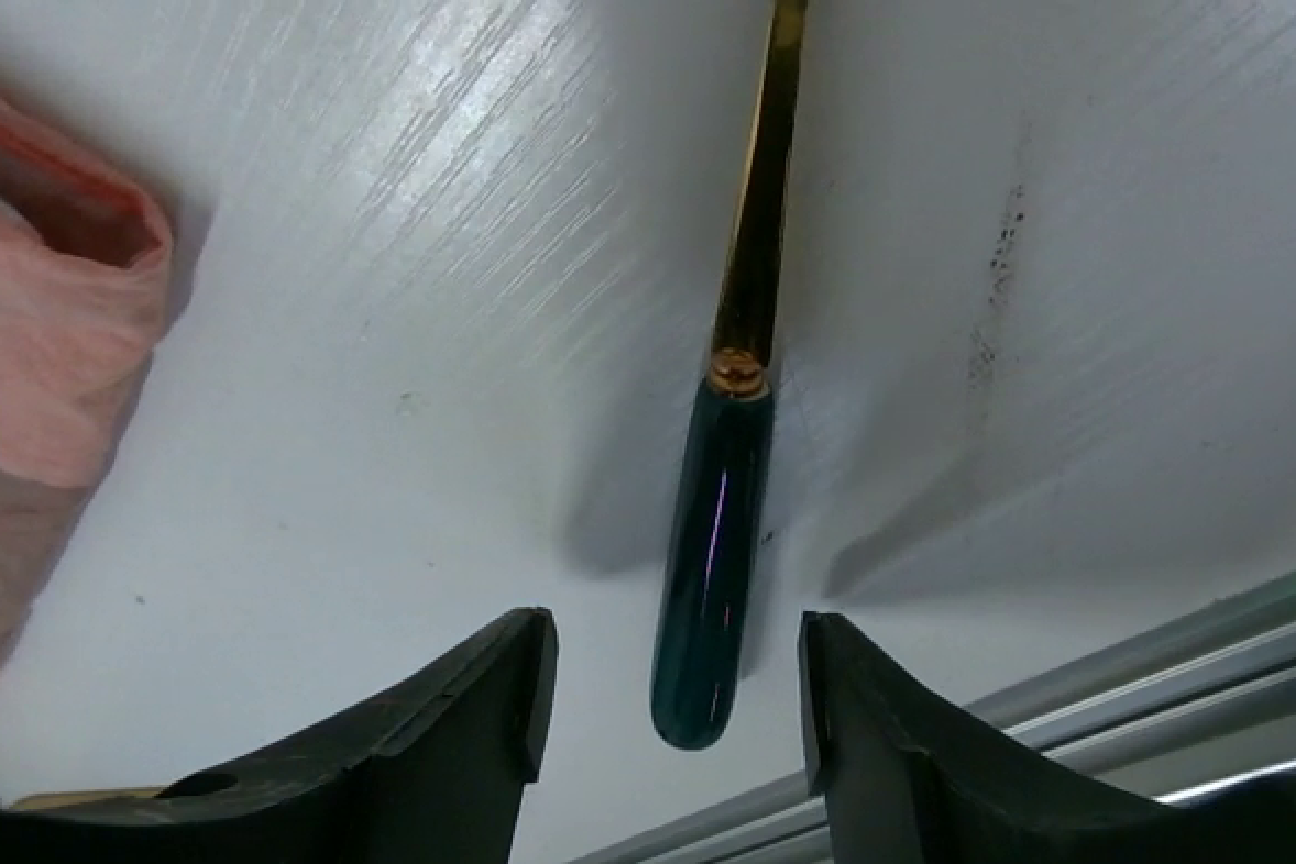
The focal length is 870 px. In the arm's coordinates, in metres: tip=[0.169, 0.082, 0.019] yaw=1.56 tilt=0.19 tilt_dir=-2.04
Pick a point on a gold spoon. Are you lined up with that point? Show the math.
Gold spoon: at (711, 561)
Where the gripper would land: (676, 623)
Gap right in the image ≈ 0.006 m
Gap up in the image ≈ 0.015 m
Image right, in the arm's axes = (cos(yaw), sin(yaw)) = (cos(1.56), sin(1.56)) = (0.011, 1.000)
Image up, in the arm's axes = (-sin(yaw), cos(yaw)) = (-1.000, 0.011)
Move = gap right × image right + gap up × image up = 0.006 × (0.011, 1.000) + 0.015 × (-1.000, 0.011) = (-0.015, 0.006) m
New position = tip + move = (0.169, 0.082) + (-0.015, 0.006) = (0.154, 0.088) m
Length of the move = √((-0.015)² + 0.006²) = 0.016 m
Lined up (within 0.02 m)? 0.016 < 0.02, so yes
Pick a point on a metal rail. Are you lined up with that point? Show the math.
Metal rail: at (1085, 682)
Where the gripper would land: (676, 623)
Gap right in the image ≈ 0.076 m
Gap up in the image ≈ -0.020 m
Image right, in the arm's axes = (cos(yaw), sin(yaw)) = (cos(1.56), sin(1.56)) = (0.011, 1.000)
Image up, in the arm's axes = (-sin(yaw), cos(yaw)) = (-1.000, 0.011)
Move = gap right × image right + gap up × image up = 0.076 × (0.011, 1.000) + (-0.020) × (-1.000, 0.011) = (0.021, 0.076) m
New position = tip + move = (0.169, 0.082) + (0.021, 0.076) = (0.190, 0.158) m
Length of the move = √(0.021² + 0.076²) = 0.079 m
Lined up (within 0.02 m)? 0.079 ≥ 0.02, so no
